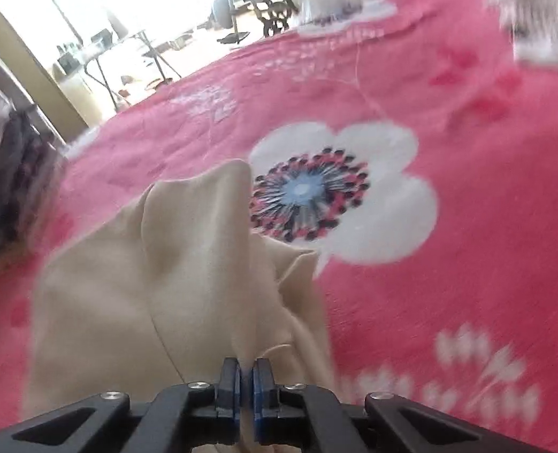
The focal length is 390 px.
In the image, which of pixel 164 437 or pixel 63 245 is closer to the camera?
pixel 164 437

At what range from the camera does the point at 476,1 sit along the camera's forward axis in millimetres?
513

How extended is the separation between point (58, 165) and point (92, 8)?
2243mm

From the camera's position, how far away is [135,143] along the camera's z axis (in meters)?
0.573

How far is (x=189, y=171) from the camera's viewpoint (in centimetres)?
45.5

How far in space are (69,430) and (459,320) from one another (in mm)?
216

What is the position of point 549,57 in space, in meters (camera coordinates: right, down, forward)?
(0.324, -0.210, 0.359)

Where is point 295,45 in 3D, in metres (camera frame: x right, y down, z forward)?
(0.030, -0.294, 0.591)

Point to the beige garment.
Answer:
(163,301)

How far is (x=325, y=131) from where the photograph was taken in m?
0.407

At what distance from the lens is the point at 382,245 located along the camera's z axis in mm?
277

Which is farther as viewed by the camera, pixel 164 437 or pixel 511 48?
pixel 511 48

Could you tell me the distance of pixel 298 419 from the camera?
0.080 metres

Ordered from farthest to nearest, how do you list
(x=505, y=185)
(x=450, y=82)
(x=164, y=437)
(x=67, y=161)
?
1. (x=67, y=161)
2. (x=450, y=82)
3. (x=505, y=185)
4. (x=164, y=437)

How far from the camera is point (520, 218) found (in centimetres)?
24.7

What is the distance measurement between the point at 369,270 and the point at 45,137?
1.919 feet

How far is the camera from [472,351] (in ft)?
0.656

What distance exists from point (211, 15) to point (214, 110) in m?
1.940
